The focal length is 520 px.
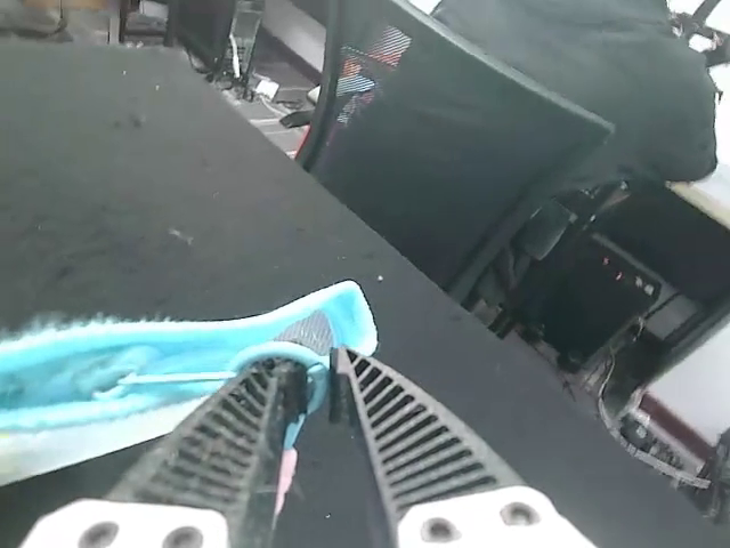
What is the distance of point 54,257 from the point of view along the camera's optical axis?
373mm

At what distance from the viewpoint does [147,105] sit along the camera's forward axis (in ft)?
1.814

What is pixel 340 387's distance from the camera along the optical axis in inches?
4.82

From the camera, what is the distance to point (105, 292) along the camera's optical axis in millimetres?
366

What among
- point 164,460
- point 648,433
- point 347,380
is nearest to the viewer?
point 164,460

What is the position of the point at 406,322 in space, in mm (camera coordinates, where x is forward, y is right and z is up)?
(445, 42, -46)

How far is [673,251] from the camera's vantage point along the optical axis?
48.56 inches

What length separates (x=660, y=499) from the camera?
397 millimetres

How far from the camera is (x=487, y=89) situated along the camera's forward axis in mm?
594

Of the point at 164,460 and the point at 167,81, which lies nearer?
the point at 164,460

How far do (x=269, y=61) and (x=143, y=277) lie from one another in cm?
239.4

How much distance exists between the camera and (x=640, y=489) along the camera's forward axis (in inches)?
15.67

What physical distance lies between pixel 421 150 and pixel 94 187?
0.404m

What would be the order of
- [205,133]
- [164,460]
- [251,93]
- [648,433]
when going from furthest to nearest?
[251,93], [648,433], [205,133], [164,460]

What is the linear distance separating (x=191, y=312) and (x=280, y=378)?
0.922 ft

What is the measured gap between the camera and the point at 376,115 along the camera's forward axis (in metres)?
0.697

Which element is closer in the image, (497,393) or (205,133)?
(497,393)

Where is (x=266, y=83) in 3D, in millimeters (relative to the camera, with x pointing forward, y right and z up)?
(2313, -409, 824)

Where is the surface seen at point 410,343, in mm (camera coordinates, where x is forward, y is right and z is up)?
(429, 43, -61)

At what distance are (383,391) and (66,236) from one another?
360 millimetres

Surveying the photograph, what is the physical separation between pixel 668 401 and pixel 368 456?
1.688 metres

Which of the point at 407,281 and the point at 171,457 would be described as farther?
the point at 407,281

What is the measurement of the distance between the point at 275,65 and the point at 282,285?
234.3cm
